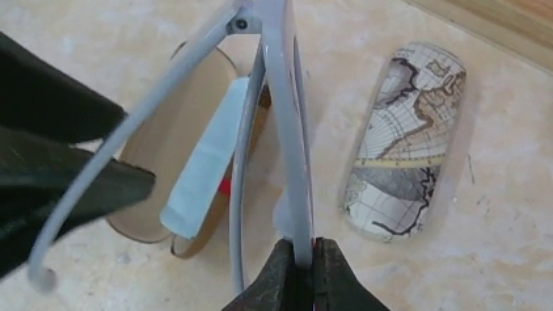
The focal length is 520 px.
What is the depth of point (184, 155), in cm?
39.5
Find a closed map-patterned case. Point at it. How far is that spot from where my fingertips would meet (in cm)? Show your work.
Where the fingertips would meet: at (312, 248), depth ≈ 14.9 cm
Closed map-patterned case: at (404, 141), depth ≈ 36.3 cm
Ahead = object depth - fingertip depth = 36.3 - 14.9 = 21.4 cm
Right of the fingertips ≈ 6.0 cm
Down from the fingertips ≈ -4.7 cm
Total distance = √(ahead² + right² + down²) = √(21.4² + 6.0² + (-4.7)²) = 22.7 cm
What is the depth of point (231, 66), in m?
0.414
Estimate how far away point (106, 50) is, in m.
0.446
